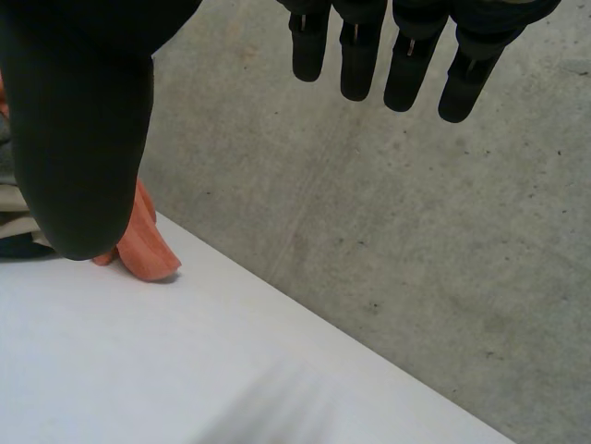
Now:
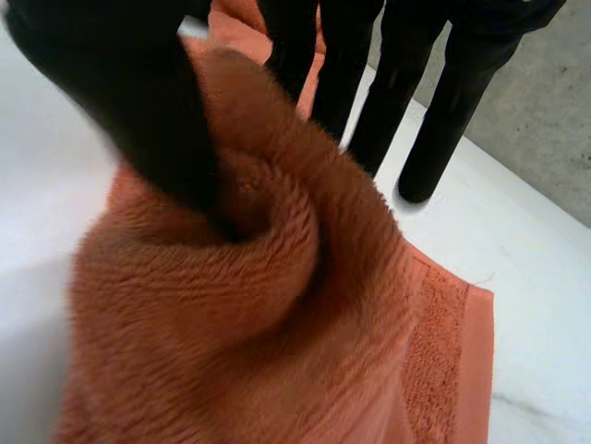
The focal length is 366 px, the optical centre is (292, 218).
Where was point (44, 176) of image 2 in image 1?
out of view
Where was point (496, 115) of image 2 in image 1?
[305, 276]
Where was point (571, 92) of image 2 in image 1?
[349, 256]
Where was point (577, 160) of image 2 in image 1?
[368, 307]
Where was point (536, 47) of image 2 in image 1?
[319, 225]
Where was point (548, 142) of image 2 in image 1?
[345, 295]
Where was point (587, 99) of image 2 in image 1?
[361, 261]
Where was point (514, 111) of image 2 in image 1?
[317, 272]
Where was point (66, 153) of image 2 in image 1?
out of view
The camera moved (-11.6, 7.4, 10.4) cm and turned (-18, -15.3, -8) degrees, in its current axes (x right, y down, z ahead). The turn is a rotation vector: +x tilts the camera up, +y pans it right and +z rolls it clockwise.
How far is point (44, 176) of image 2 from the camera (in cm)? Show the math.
In image 1: out of view, so can't triangulate
Estimated depth: about 24.2 cm
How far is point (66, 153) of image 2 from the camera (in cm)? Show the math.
In image 1: out of view, so can't triangulate
Estimated depth: about 26.0 cm
